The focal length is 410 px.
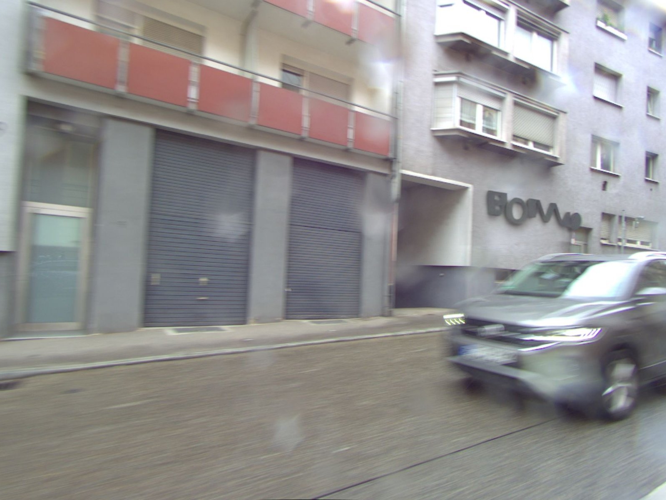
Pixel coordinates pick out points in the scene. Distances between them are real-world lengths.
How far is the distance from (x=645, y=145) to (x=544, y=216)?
6.73 m

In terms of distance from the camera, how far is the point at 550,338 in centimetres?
430

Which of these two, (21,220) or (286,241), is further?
(286,241)

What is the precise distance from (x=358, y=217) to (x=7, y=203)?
760 centimetres

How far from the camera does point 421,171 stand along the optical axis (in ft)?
39.8

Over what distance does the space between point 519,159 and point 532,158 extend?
51 cm

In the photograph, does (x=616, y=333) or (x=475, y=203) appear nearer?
(x=616, y=333)

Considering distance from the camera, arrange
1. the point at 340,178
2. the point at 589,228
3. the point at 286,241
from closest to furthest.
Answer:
the point at 286,241 → the point at 340,178 → the point at 589,228

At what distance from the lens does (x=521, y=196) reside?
14897mm

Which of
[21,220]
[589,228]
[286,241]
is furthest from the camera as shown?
[589,228]

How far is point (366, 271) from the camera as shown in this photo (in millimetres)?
11085

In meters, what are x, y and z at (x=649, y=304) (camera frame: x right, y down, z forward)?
(3.45, 0.58, 4.68)

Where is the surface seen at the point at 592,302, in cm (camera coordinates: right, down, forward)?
(262, 51, 431)

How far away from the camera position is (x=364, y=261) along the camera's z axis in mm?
11064

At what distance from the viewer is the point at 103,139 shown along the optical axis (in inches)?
300

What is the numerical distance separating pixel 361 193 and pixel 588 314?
7.49 m

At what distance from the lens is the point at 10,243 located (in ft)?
22.6

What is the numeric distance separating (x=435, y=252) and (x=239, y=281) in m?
7.42

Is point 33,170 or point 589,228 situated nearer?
point 33,170

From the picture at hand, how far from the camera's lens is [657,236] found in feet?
62.2

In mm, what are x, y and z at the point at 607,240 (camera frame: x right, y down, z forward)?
(10965, -362, 17056)

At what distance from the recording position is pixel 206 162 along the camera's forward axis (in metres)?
8.82

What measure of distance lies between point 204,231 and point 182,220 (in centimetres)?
52
